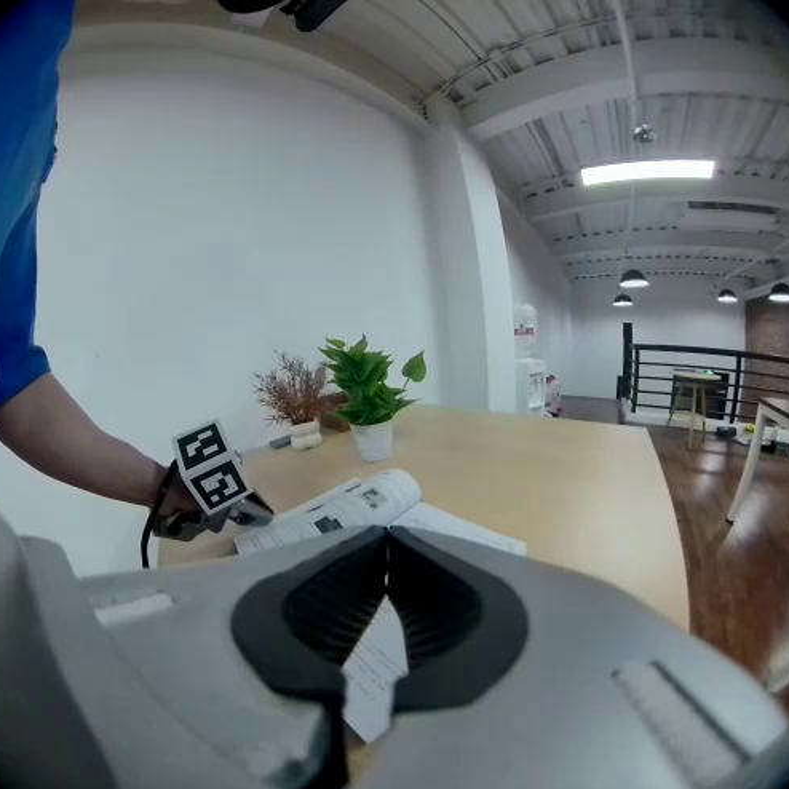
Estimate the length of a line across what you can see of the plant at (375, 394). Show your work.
Real size: about 15.9 cm
Endpoints: (372, 351), (378, 423)
Size in the image = sqrt((378 - 372)^2 + (423 - 351)^2) = 72 px
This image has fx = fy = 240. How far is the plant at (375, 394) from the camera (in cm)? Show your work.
Depth = focal length * real size / size in the image = 240 * 15.9 / 72 = 53.0 cm
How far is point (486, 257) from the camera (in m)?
1.29
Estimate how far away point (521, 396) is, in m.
1.89
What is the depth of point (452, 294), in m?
1.38
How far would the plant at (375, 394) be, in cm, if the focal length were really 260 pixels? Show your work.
Depth = focal length * real size / size in the image = 260 * 15.9 / 72 = 57.4 cm
